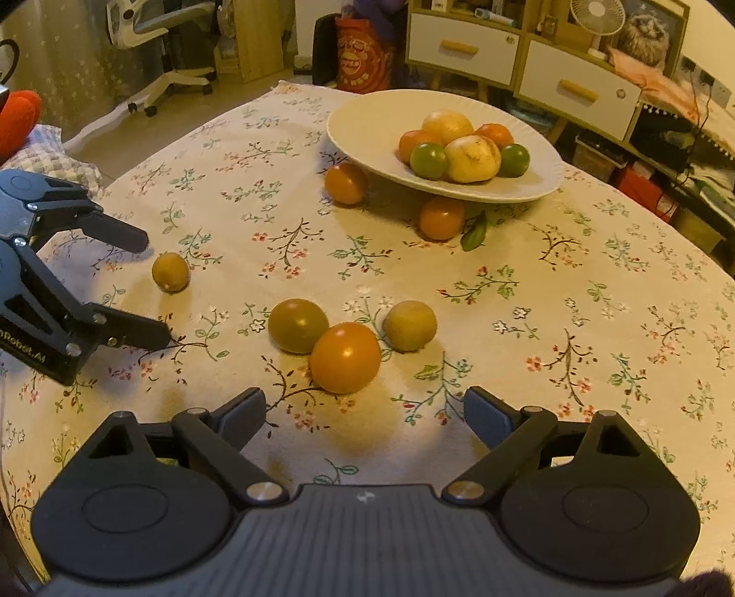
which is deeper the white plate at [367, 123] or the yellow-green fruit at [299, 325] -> the white plate
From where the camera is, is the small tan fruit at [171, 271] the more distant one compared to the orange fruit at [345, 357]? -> yes
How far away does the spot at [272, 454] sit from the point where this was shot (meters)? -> 0.148 meters
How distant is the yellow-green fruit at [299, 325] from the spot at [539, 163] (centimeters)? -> 24.8 centimeters
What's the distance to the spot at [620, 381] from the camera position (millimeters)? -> 164 millimeters
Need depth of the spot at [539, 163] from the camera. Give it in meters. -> 0.253 meters
